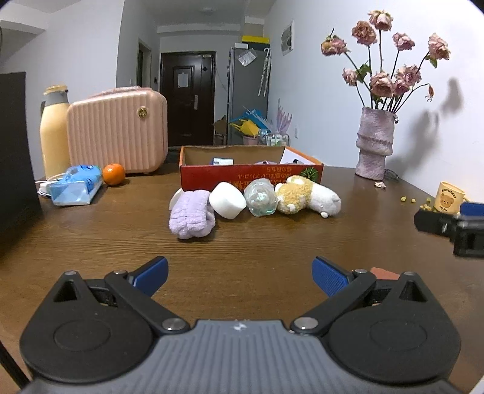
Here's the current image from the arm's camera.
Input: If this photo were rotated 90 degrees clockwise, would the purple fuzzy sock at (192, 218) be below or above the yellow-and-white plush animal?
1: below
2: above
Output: 2
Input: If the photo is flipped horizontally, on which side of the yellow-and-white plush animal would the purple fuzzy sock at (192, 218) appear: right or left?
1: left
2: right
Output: 2
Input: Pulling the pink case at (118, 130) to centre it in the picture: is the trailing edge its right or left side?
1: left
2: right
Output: 1
